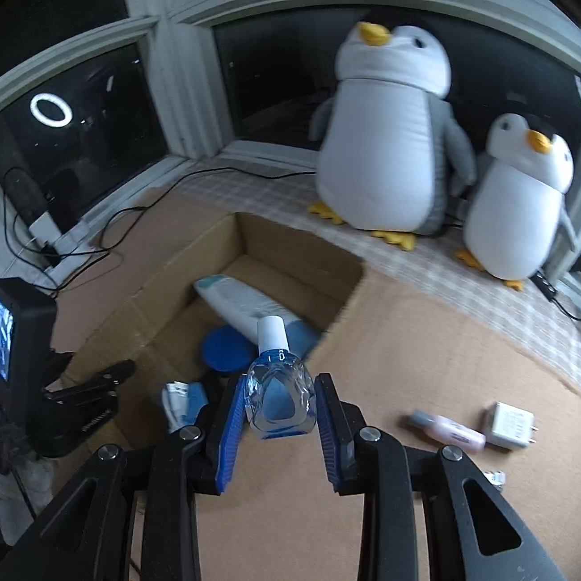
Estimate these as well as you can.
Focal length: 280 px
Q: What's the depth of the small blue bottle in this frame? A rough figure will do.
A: The camera's distance to the small blue bottle comes out to 11 cm.
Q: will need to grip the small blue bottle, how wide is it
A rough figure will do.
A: To fit around the small blue bottle, the fingers should spread 3 cm.
